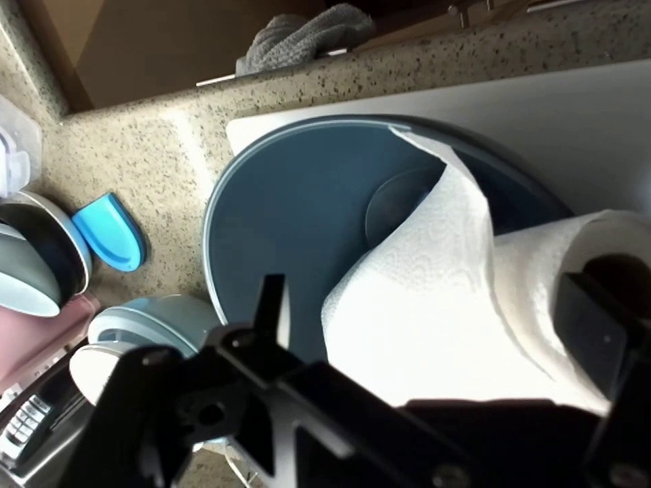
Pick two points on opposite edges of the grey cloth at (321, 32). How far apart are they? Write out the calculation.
Real span ≈ 13.8 cm
Endpoints: (249, 47), (373, 22)
Span in the image = √((373 − 249)² + (47 − 22)²) = 126 px
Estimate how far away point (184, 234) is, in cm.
59.7
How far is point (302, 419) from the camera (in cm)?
8.8
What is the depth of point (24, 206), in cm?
66.3
